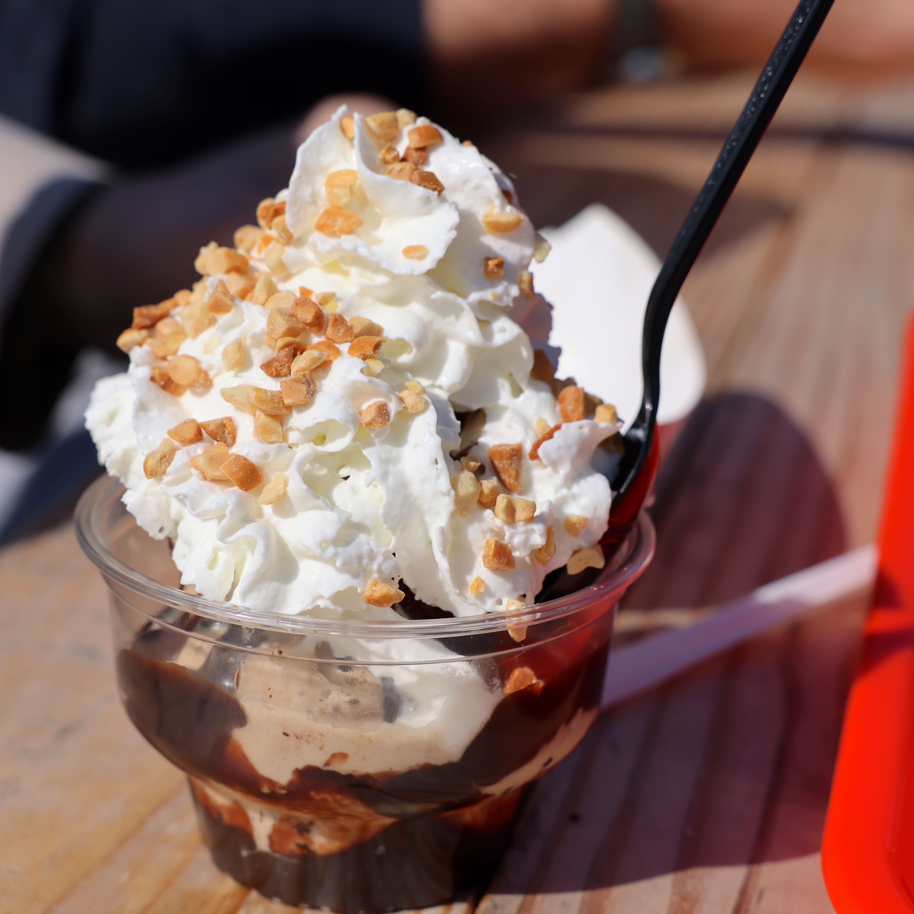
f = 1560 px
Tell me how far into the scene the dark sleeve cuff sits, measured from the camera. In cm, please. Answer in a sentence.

The distance from the camera to the dark sleeve cuff comes out to 47.7cm.

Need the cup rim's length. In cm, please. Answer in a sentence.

Based on the photo, the length of the cup rim is estimated at 9.2cm.

